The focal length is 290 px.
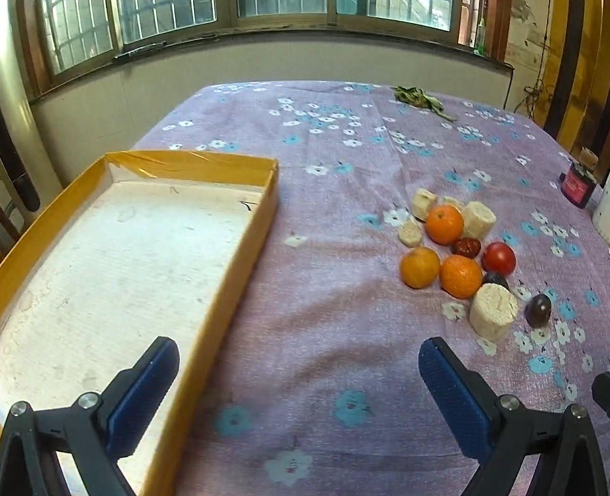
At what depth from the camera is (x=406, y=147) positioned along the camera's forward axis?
1.233 ft

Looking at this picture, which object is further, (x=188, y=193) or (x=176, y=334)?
(x=188, y=193)

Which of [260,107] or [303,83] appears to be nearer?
[260,107]

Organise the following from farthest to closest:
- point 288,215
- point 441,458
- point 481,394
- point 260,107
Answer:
point 260,107 > point 288,215 > point 441,458 > point 481,394

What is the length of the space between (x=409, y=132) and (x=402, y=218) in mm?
234

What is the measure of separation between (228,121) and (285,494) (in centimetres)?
48.7

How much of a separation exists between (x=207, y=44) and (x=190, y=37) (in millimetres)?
131

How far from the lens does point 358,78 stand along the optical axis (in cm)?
113.6

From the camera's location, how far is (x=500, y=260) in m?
0.204

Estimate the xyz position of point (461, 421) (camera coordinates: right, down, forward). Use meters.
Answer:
(0.049, 0.053, 0.068)

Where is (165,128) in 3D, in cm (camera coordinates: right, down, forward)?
(-24.4, -21.2, 43.5)

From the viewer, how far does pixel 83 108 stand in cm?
115.3

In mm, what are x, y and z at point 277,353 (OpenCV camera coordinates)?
(-18, 67, 175)

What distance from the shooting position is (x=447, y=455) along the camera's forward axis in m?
0.123

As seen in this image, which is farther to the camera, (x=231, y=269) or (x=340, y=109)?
(x=340, y=109)

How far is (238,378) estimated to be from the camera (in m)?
0.163

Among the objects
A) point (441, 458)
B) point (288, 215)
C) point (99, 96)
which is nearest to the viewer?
point (441, 458)

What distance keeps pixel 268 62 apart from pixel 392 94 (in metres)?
0.803

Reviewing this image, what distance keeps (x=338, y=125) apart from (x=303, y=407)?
15.75 inches

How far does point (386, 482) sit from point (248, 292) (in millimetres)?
160

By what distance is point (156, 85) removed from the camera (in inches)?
44.63

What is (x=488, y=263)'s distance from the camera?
0.697ft

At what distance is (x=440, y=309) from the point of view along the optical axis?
0.197 meters
